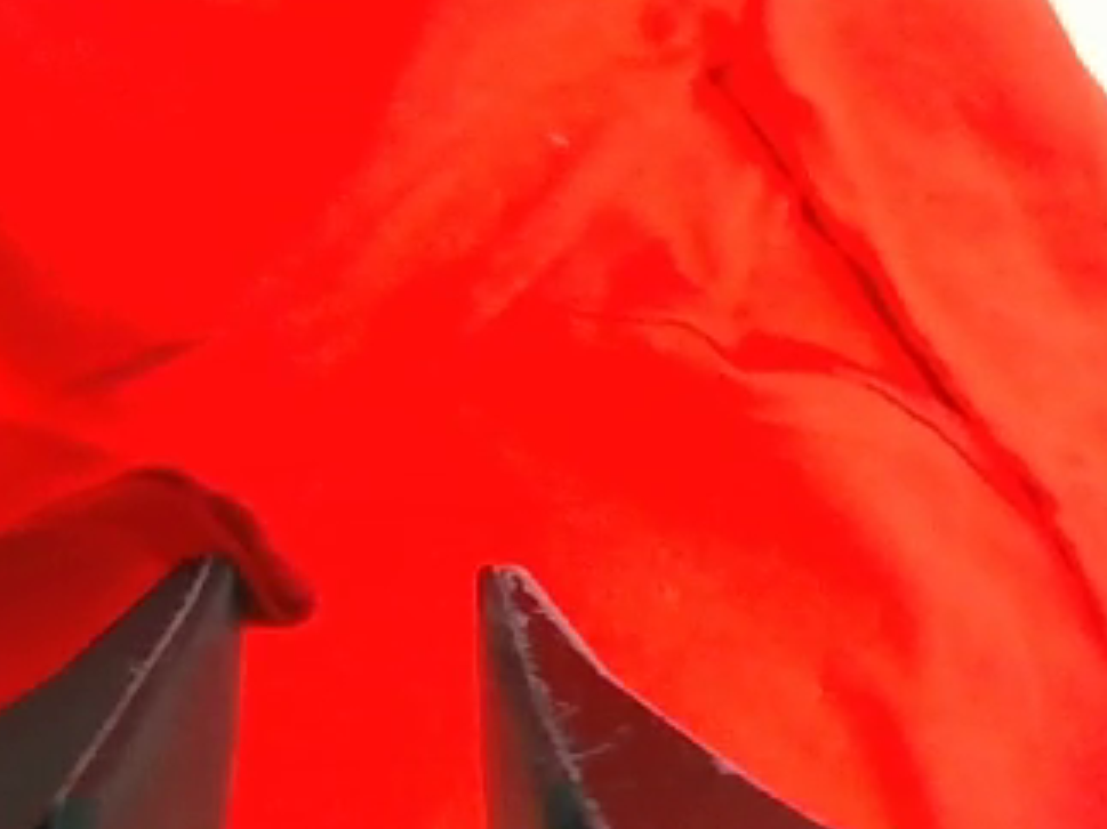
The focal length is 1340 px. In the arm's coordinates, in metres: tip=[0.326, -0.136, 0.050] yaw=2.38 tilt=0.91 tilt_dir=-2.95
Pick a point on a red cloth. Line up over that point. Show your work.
Red cloth: at (35, 70)
Going straight down, the gripper lands at: (186, 518)
Gap right in the image: about -0.019 m
Gap up in the image: about 0.058 m
Image right, in the arm's axes = (cos(yaw), sin(yaw)) = (cos(2.38), sin(2.38)) = (-0.724, 0.690)
Image up, in the arm's axes = (-sin(yaw), cos(yaw)) = (-0.690, -0.724)
Move = gap right * image right + gap up * image up = -0.019 * (-0.724, 0.690) + 0.058 * (-0.690, -0.724) = (-0.026, -0.055) m
Target = tip + move = (0.326, -0.136) + (-0.026, -0.055) = (0.300, -0.191) m
Length of the move = sqrt((-0.026)^2 + (-0.055)^2) = 0.061 m
Lined up to begin with (within 0.02 m)? 0.061 >= 0.02, so no
